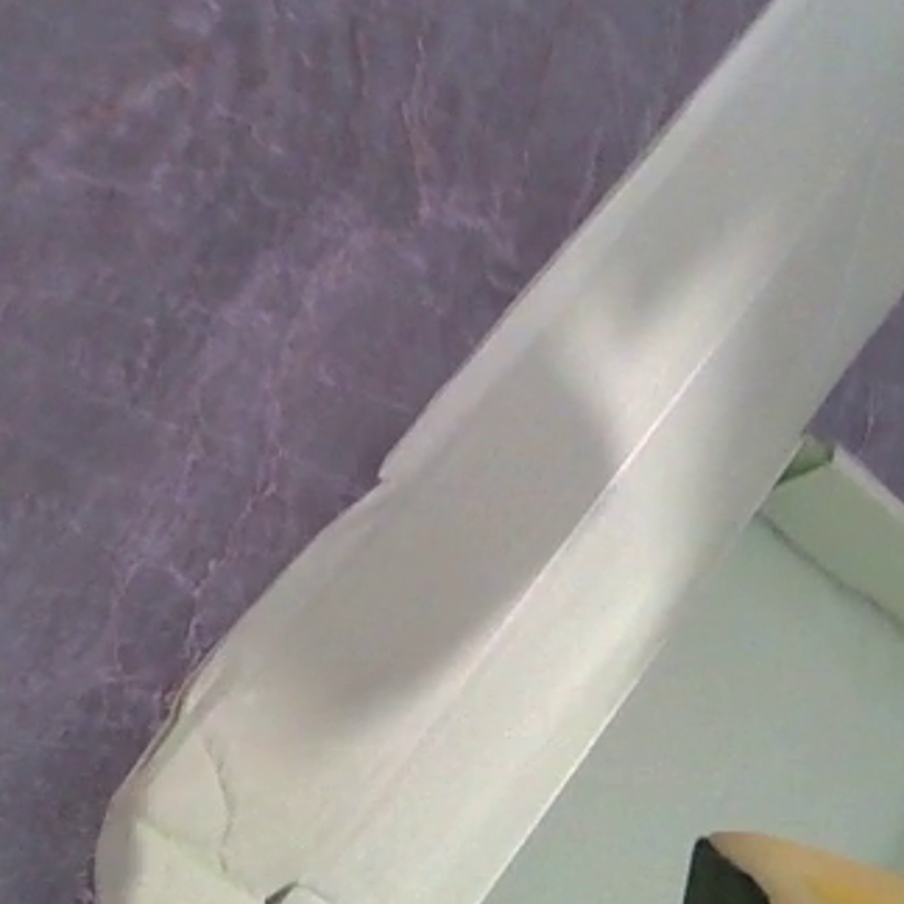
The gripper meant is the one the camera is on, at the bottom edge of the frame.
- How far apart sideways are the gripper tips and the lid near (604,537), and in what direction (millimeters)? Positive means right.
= 38
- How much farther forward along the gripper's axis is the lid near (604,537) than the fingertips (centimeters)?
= 6
